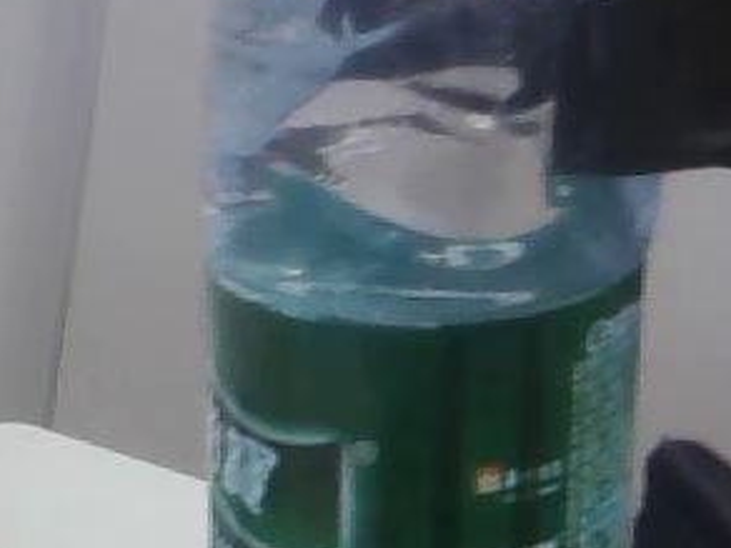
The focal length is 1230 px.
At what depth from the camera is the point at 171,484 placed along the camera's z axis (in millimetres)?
860

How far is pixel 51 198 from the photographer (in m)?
2.088

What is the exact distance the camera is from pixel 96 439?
2.273 meters

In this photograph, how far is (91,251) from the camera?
217.6 centimetres

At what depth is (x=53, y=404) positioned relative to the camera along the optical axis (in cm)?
229.1

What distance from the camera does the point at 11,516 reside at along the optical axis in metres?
0.780

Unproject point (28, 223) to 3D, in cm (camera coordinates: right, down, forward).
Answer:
(-56.9, -8.4, 204.4)

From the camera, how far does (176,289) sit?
211.2cm

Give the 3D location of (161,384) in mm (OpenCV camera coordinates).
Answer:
(-362, 196, 2175)

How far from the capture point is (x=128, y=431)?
223.8 cm

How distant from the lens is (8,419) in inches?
85.48
